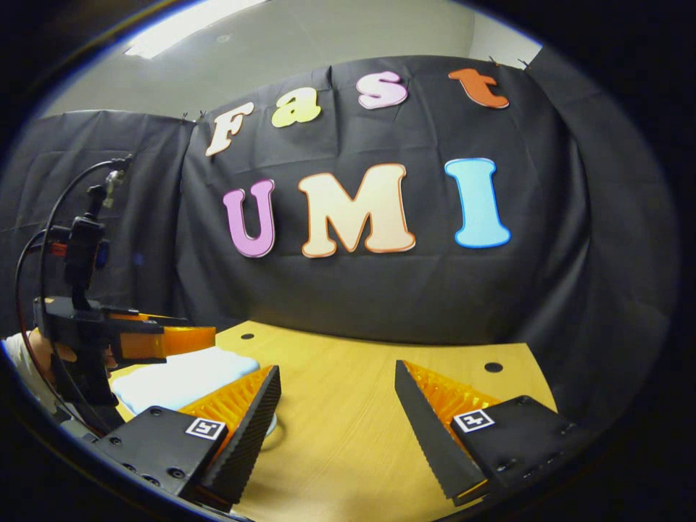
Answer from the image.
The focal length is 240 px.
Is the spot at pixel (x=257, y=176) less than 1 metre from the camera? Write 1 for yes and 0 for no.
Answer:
1
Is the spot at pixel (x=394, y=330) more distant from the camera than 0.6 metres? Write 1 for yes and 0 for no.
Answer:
1
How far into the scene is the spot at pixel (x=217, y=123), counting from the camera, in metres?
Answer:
0.875 metres.
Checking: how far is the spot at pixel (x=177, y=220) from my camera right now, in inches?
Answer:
36.3 inches.
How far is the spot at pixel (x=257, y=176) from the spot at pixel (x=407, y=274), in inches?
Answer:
26.7 inches.
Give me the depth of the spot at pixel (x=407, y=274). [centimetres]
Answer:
69.0 centimetres.
